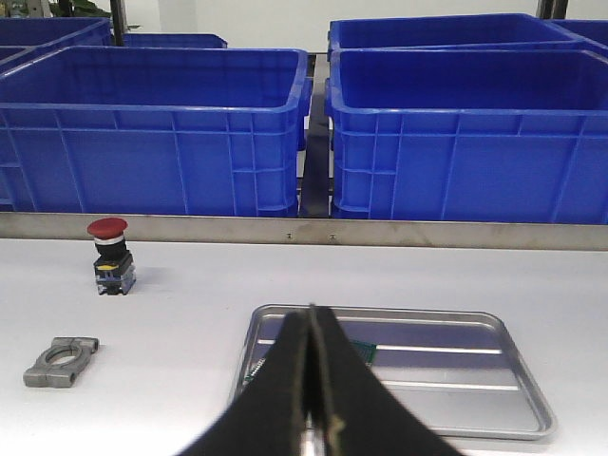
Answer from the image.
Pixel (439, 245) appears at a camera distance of 58.8 centimeters.
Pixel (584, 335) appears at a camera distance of 42.7 centimeters.
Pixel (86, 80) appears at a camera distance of 79.5 centimeters.
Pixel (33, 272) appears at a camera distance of 53.9 centimeters.
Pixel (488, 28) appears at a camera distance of 95.1 centimeters.
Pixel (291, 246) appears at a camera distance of 59.3 centimeters.
